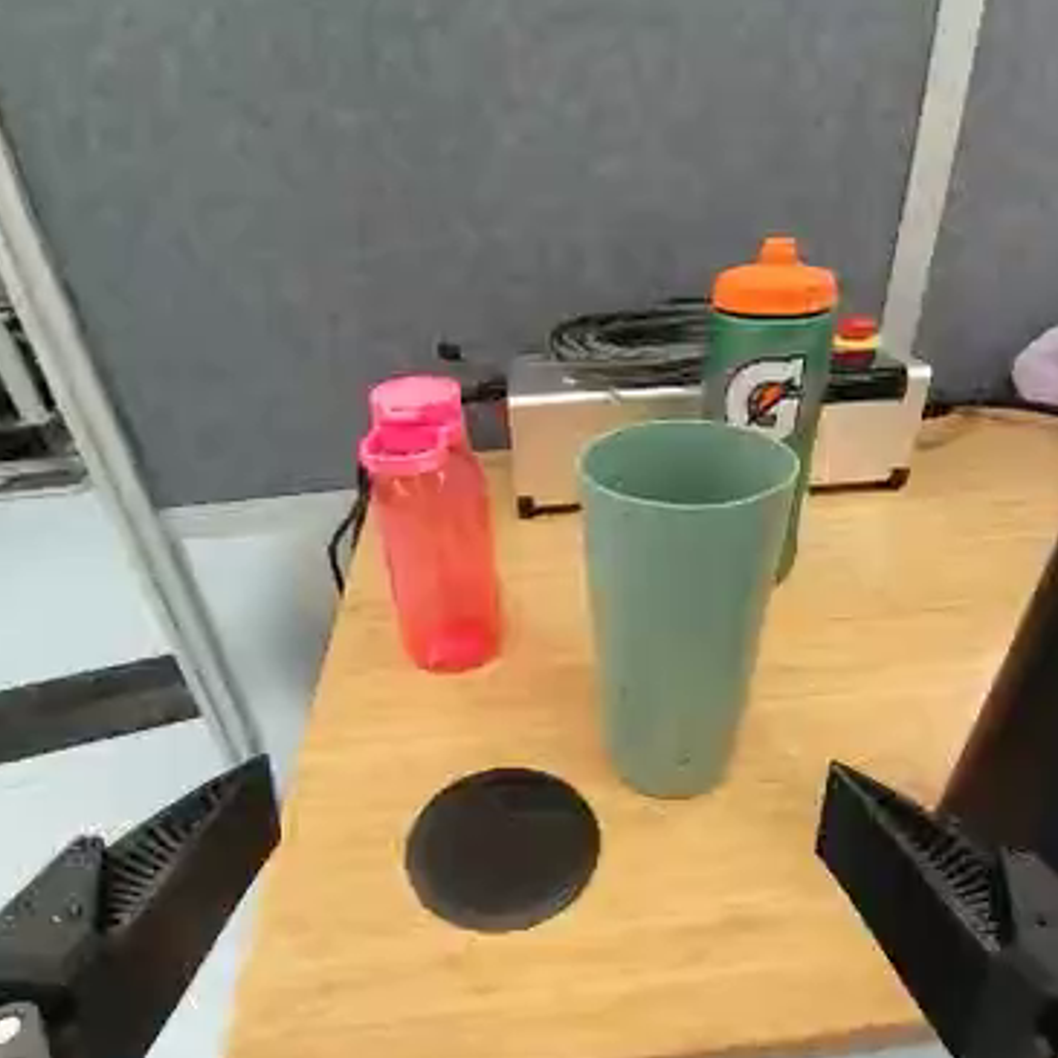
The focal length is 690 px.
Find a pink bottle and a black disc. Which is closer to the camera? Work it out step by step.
Pink bottle: pixel (430, 505), depth ≈ 37.9 cm
Black disc: pixel (508, 839), depth ≈ 33.2 cm
Depths: 33.2 < 37.9
Closer: black disc
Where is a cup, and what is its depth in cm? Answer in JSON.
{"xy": [714, 549], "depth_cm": 26.0}
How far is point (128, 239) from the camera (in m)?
0.642
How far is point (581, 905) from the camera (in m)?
0.305
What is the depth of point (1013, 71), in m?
0.617
